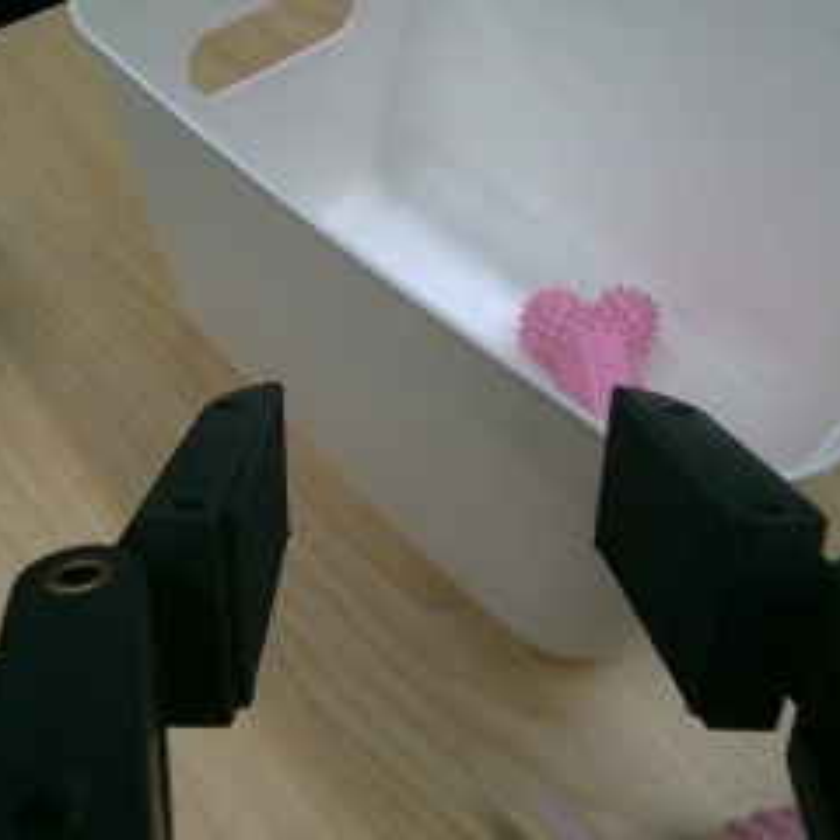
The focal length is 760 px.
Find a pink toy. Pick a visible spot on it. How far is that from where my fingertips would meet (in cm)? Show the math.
Where the fingertips would meet: at (444, 464), depth ~ 11.2 cm
Pink toy: at (589, 337), depth ~ 30.2 cm
Forward = object depth - fingertip depth = 30.2 - 11.2 = 19.0 cm
Right of the fingertips ~ 7.3 cm
Down from the fingertips ~ -3.9 cm
Distance = sqrt(forward**2 + right**2 + down**2) = sqrt(19.0**2 + 7.3**2 + (-3.9)**2) = 20.7 cm
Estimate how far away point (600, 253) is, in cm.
35.1
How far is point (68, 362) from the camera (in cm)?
34.1
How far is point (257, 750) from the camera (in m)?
0.25
